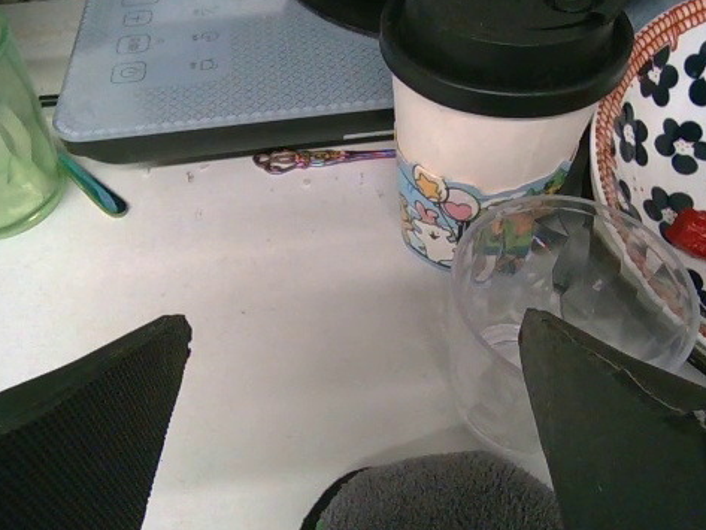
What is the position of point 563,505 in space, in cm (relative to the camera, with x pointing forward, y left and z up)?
(11.9, -4.3, -4.9)

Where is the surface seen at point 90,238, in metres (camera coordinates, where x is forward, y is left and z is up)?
(0.295, 0.133, 0.014)

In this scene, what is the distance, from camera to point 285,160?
0.323 metres

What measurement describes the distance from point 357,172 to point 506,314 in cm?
12.2

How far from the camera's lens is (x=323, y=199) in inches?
12.10

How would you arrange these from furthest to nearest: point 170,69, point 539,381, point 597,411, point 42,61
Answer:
1. point 42,61
2. point 170,69
3. point 539,381
4. point 597,411

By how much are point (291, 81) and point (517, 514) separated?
0.219 metres

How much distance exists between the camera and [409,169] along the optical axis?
9.37 inches

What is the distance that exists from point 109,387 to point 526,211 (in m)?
0.146

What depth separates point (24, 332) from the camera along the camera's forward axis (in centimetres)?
26.1

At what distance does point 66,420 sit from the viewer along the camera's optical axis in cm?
9.1

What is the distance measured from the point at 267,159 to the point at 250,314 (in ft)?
0.328

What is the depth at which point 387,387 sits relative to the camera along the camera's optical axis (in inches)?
9.55

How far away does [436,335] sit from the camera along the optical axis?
0.257 m

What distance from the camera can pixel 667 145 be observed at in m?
0.263

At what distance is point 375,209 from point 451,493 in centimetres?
16.2

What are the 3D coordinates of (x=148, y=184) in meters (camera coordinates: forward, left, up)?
(0.317, 0.111, 0.044)

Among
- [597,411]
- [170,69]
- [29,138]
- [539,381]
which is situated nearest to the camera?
[597,411]

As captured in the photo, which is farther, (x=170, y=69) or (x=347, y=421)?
(x=170, y=69)

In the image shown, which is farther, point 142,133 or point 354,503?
point 142,133

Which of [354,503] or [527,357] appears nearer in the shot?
[527,357]

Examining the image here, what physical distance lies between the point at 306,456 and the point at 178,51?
0.709 ft

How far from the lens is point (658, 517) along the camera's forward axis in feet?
0.265
